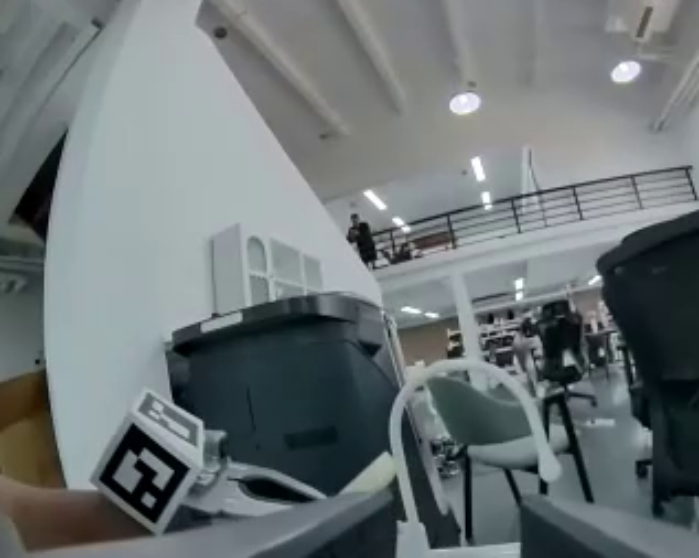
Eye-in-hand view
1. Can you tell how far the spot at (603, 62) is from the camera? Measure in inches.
Looks like 171.4 inches.
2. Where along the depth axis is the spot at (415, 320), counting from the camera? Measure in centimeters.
The depth is 600.0 centimeters.
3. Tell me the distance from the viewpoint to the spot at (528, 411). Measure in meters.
It's about 0.339 meters away.
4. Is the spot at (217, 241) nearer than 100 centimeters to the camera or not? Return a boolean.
False
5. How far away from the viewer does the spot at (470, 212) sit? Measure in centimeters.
Roughly 591.2 centimeters from the viewpoint.
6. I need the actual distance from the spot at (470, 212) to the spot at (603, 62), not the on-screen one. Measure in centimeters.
roughly 378.7 centimeters
